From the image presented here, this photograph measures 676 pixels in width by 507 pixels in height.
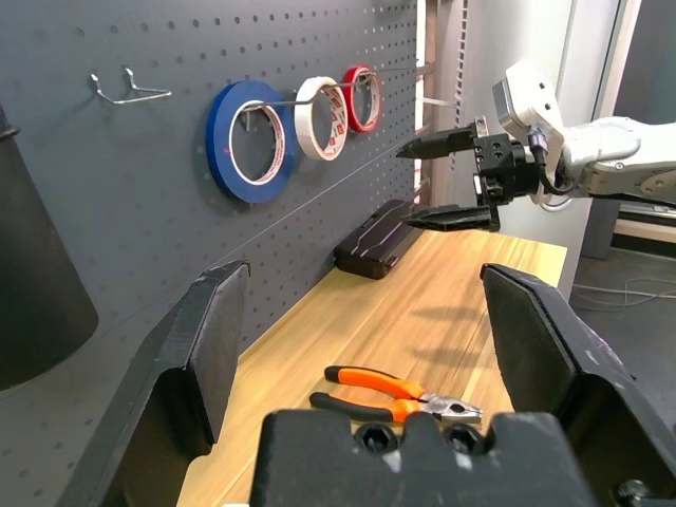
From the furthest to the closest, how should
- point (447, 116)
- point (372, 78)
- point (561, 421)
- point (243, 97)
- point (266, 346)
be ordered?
point (447, 116) > point (372, 78) > point (266, 346) > point (243, 97) > point (561, 421)

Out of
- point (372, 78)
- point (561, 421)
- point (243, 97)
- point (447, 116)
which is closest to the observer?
point (561, 421)

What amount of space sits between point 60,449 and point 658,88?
5.334 ft

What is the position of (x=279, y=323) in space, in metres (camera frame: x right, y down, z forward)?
(-0.069, 0.088, 0.506)

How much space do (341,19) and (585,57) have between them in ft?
1.888

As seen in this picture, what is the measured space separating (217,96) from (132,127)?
8.8 centimetres

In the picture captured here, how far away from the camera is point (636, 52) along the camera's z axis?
1.214 m

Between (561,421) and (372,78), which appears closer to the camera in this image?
(561,421)

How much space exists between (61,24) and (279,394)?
0.340 metres

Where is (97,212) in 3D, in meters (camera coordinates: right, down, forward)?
(-0.171, -0.027, 0.297)

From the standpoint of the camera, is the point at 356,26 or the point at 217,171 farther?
the point at 356,26

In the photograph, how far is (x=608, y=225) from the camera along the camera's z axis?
5.140ft

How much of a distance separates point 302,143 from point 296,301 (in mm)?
202

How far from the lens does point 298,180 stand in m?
0.495

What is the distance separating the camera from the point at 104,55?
11.05 inches

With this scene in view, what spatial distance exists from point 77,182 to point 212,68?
0.152m

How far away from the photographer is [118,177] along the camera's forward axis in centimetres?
30.6

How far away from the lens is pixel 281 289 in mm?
506

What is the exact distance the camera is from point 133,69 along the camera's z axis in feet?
0.982

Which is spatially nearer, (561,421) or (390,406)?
(561,421)

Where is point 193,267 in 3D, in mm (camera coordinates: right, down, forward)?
(-130, 15, 382)

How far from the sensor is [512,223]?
0.977m

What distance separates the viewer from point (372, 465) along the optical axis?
0.177 ft
